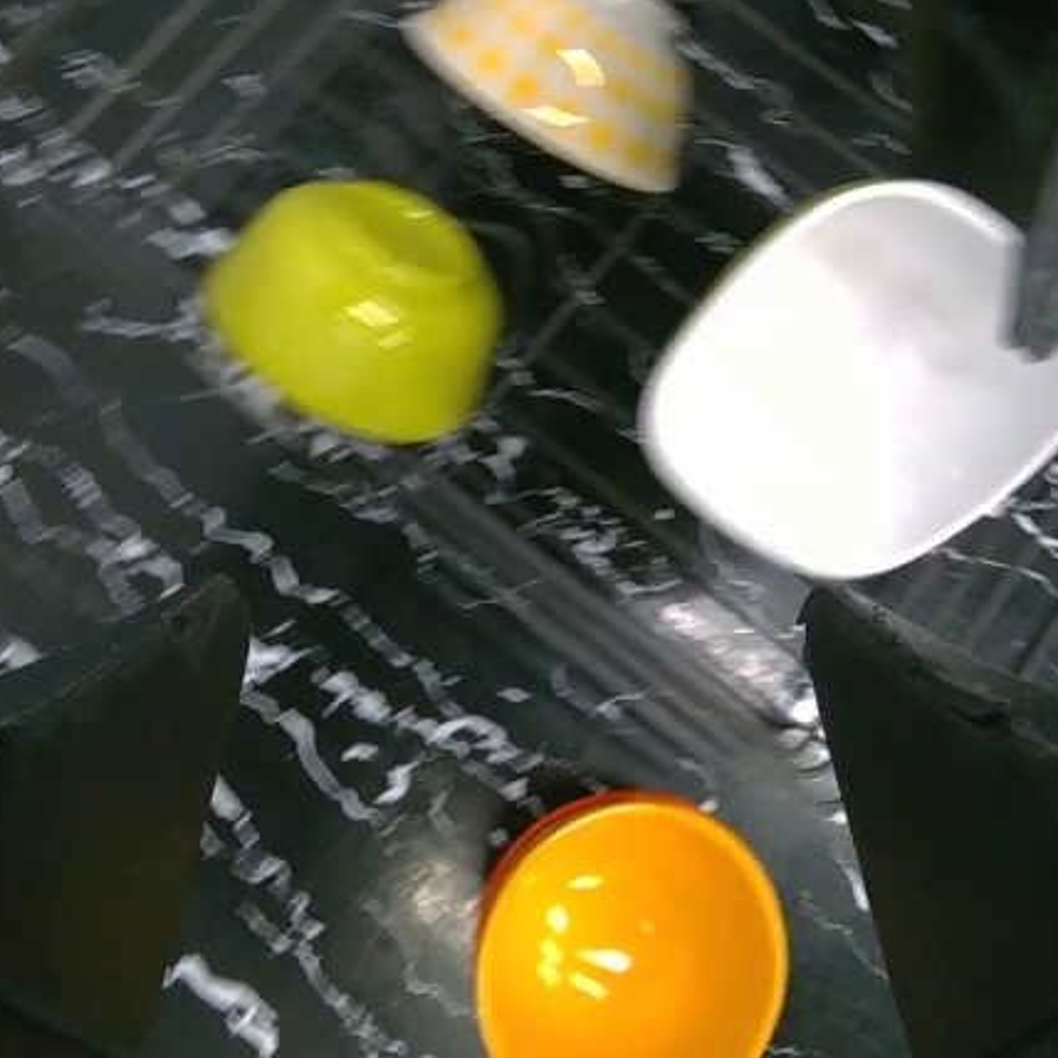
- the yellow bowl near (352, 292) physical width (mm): 105
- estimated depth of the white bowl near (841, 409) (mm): 268
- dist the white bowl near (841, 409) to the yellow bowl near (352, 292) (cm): 16.5
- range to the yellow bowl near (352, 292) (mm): 327
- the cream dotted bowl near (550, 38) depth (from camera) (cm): 33.8
